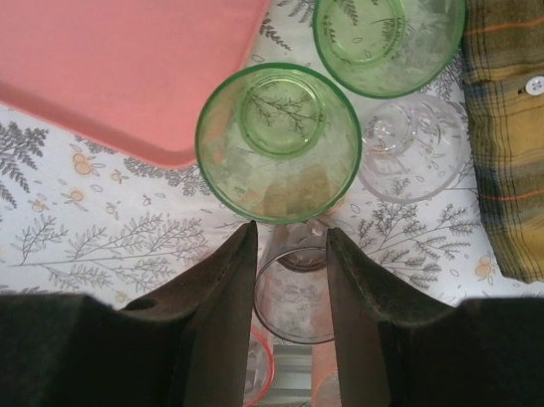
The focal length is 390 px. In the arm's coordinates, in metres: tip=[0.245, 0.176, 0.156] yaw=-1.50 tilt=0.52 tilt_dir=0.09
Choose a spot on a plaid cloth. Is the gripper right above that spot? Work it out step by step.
Plaid cloth: at (538, 1)
Spot straight below the gripper: (294, 180)
Error right in the image ≈ 0.139 m
Error up in the image ≈ 0.093 m
Image right, in the arm's axes = (cos(yaw), sin(yaw)) = (cos(-1.50), sin(-1.50)) = (0.071, -0.997)
Image up, in the arm's axes = (-sin(yaw), cos(yaw)) = (0.997, 0.071)
Move = error right × image right + error up × image up = 0.139 × (0.071, -0.997) + 0.093 × (0.997, 0.071) = (0.103, -0.132) m
Target = tip + move = (0.245, 0.176) + (0.103, -0.132) = (0.348, 0.044) m
Length of the move = √(0.103² + (-0.132)²) = 0.167 m
Lined up (within 0.02 m)? 0.167 ≥ 0.02, so no
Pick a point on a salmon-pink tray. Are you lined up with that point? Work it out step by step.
Salmon-pink tray: at (111, 42)
Spot straight below the gripper: (294, 180)
Error right in the image ≈ -0.123 m
Error up in the image ≈ 0.070 m
Image right, in the arm's axes = (cos(yaw), sin(yaw)) = (cos(-1.50), sin(-1.50)) = (0.071, -0.997)
Image up, in the arm's axes = (-sin(yaw), cos(yaw)) = (0.997, 0.071)
Move = error right × image right + error up × image up = -0.123 × (0.071, -0.997) + 0.070 × (0.997, 0.071) = (0.061, 0.128) m
Target = tip + move = (0.245, 0.176) + (0.061, 0.128) = (0.306, 0.304) m
Length of the move = √(0.061² + 0.128²) = 0.142 m
Lined up (within 0.02 m)? 0.142 ≥ 0.02, so no
